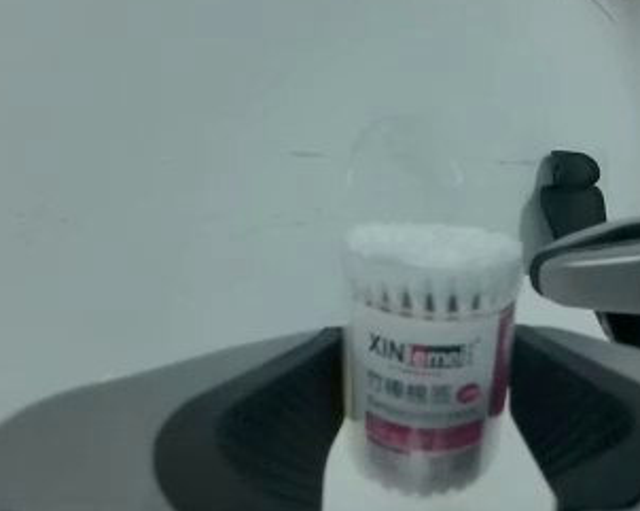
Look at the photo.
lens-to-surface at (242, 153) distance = 67.7 centimeters.
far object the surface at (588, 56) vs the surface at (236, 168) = The surface at (588, 56).
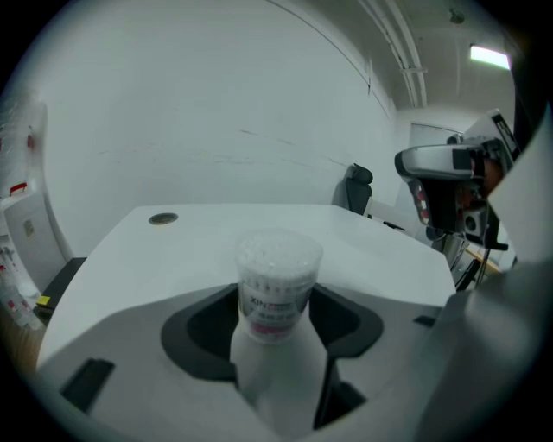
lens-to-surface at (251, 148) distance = 61.2 centimeters.
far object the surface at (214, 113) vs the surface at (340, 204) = The surface at (340, 204).
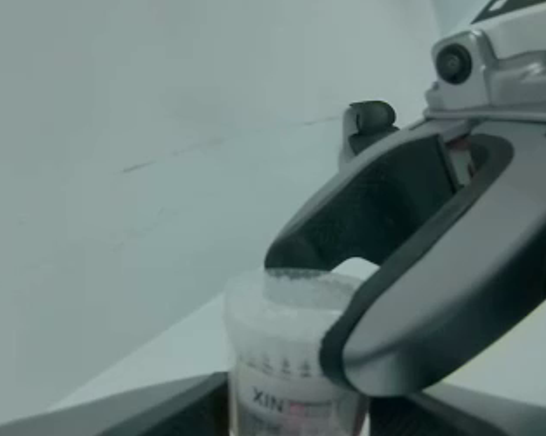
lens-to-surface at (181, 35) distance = 71.8 centimeters.
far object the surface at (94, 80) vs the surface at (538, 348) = The surface at (94, 80).
